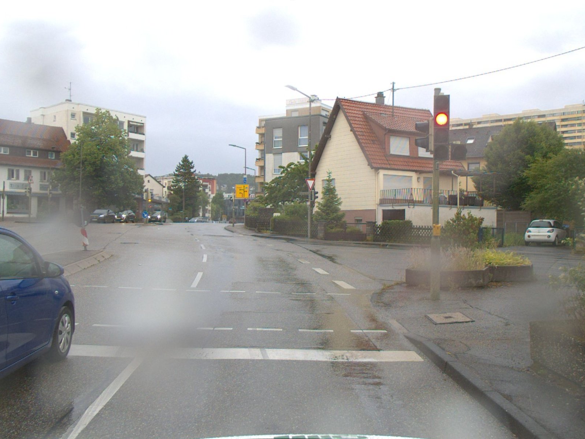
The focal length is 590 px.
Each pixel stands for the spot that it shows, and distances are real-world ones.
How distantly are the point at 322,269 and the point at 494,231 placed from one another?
1738cm

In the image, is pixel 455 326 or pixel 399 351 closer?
pixel 399 351

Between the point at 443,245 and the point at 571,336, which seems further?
the point at 443,245

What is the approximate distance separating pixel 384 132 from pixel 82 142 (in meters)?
50.3

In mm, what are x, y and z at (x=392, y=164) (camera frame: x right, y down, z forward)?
(6476, -3423, 38160)

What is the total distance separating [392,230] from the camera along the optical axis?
33187 millimetres

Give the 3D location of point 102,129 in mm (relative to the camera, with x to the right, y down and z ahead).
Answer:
(-24792, -11151, 76758)

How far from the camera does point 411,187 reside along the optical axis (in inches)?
1528

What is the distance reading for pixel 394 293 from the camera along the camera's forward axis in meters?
11.1

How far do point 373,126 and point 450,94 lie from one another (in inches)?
1187

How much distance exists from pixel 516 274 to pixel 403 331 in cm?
536

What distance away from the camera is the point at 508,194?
45180 mm

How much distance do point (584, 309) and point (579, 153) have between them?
31.8 metres

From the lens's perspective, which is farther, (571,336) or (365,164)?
(365,164)

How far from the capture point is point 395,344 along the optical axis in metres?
7.22

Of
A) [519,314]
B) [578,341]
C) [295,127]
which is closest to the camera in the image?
[578,341]

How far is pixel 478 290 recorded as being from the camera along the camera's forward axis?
437 inches

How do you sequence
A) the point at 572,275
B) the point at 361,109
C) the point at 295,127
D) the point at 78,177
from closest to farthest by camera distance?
the point at 572,275 < the point at 361,109 < the point at 295,127 < the point at 78,177

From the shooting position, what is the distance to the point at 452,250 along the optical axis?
495 inches

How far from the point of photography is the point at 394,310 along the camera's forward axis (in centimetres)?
952

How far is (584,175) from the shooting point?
524 centimetres

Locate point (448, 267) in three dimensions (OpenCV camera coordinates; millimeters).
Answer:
(3121, 916, 11868)

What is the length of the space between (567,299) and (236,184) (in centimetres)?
6190
